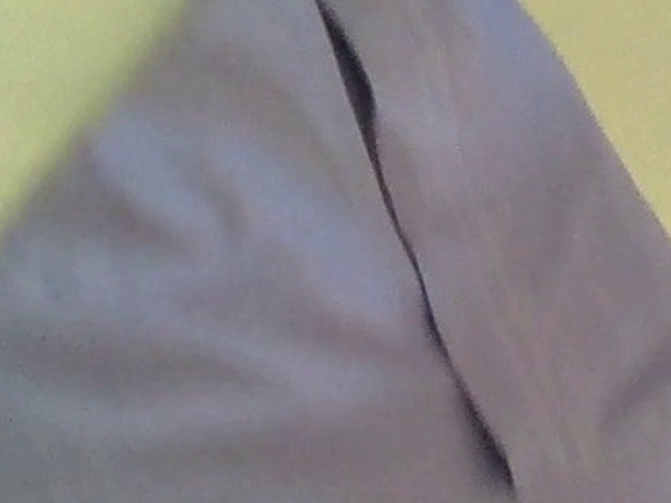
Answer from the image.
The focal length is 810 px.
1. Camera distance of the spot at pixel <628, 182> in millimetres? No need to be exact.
Somewhere near 221 mm.
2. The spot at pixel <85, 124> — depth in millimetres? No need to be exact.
It's 170 mm away.
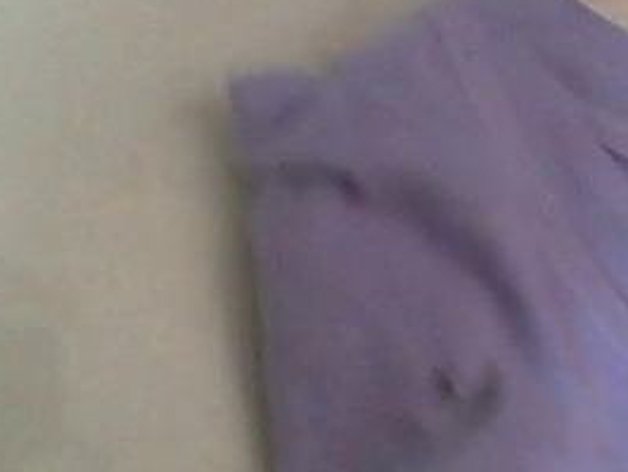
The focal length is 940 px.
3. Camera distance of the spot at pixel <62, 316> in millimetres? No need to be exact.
Somewhere near 150 mm.
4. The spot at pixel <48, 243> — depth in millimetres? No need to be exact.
It's 151 mm away.
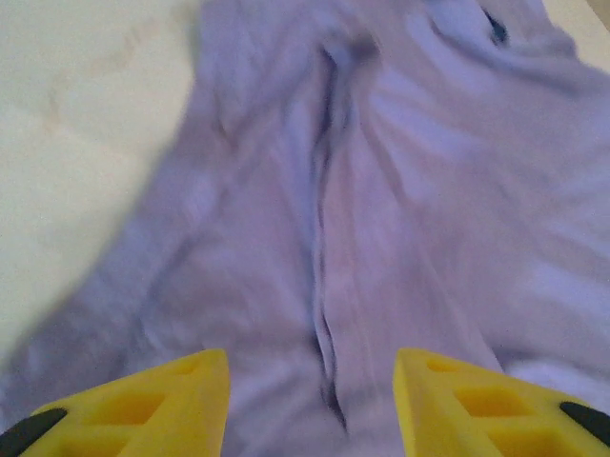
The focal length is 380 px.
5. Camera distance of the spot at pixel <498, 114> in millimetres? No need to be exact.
Somewhere near 255 mm.
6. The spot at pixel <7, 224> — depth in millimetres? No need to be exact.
It's 130 mm away.
